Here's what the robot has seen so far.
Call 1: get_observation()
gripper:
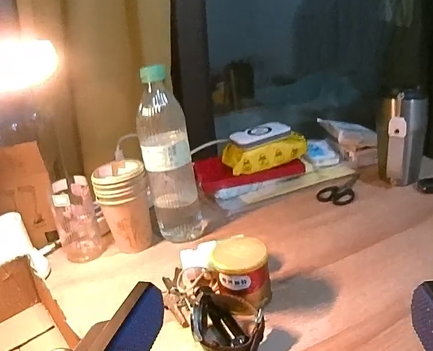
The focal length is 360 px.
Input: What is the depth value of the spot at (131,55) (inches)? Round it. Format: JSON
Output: {"value_in": 22}
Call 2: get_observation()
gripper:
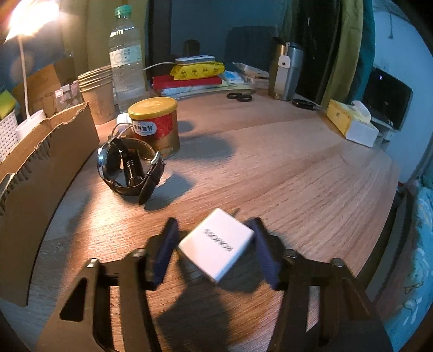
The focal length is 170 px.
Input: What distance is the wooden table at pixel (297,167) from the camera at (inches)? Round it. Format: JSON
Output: {"value_in": 7}
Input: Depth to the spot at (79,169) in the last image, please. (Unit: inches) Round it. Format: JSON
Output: {"value_in": 7}
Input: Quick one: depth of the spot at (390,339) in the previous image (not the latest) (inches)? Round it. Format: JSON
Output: {"value_in": 11}
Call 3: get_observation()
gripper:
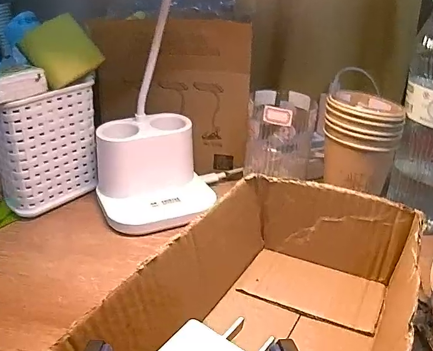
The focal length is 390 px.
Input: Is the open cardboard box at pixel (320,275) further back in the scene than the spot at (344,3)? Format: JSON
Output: {"value": false}
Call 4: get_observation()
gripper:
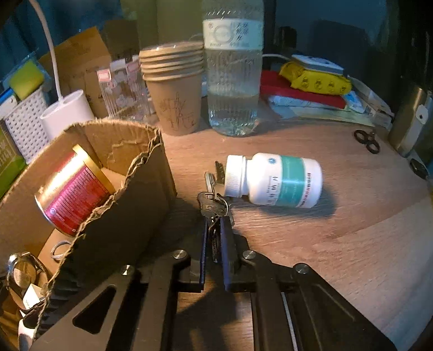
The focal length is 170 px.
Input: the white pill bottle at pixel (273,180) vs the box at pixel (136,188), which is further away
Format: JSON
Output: {"value": "white pill bottle"}
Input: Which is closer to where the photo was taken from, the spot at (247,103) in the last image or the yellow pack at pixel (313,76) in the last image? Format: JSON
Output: {"value": "spot at (247,103) in the last image"}
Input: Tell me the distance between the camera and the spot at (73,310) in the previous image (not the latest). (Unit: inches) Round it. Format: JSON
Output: {"value_in": 9}
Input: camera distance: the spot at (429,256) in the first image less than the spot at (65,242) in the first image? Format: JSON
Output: {"value": true}
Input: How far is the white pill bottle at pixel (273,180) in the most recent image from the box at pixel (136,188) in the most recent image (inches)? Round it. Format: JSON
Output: {"value_in": 3}
